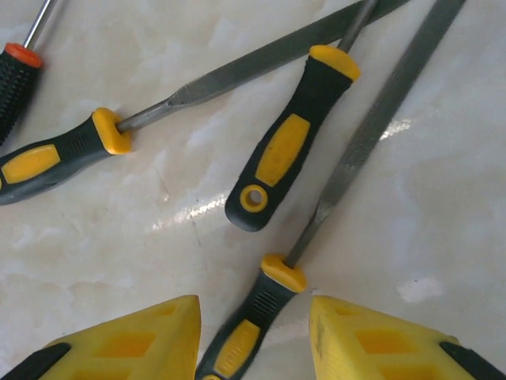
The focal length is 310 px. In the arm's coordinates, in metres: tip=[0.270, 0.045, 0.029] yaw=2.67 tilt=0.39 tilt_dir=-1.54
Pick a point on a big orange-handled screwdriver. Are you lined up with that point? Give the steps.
Big orange-handled screwdriver: pixel (20, 62)
Going straight down, the gripper lands at: (261, 295)
Gap right in the image ≈ -0.086 m
Gap up in the image ≈ 0.079 m
Image right, in the arm's axes = (cos(yaw), sin(yaw)) = (cos(2.67), sin(2.67)) = (-0.891, 0.454)
Image up, in the arm's axes = (-sin(yaw), cos(yaw)) = (-0.454, -0.891)
Move = gap right · image right + gap up · image up = -0.086 · (-0.891, 0.454) + 0.079 · (-0.454, -0.891) = (0.041, -0.109) m
Goal = tip + move = (0.270, 0.045) + (0.041, -0.109) = (0.311, -0.064) m
Distance to move = √(0.041² + (-0.109)²) = 0.116 m
Lined up (within 0.02 m)? 0.116 ≥ 0.02, so no
